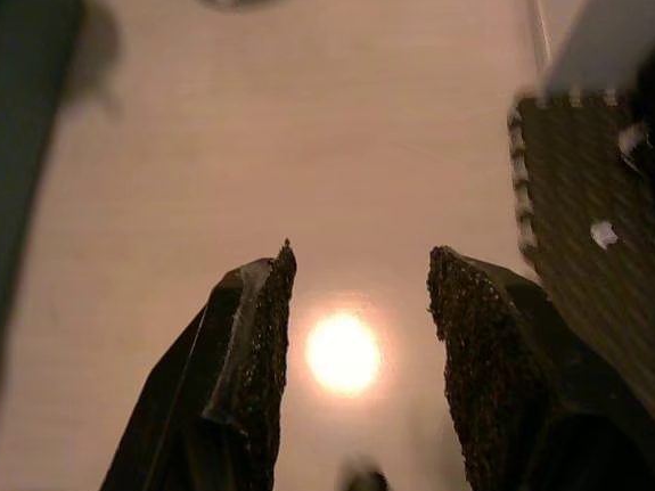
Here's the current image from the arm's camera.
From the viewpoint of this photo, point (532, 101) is 85.5 cm away.
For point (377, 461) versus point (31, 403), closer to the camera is point (377, 461).
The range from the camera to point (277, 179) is 86.0 cm.
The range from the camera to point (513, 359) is 6.9 cm.
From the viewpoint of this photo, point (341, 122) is 88.4 cm away.
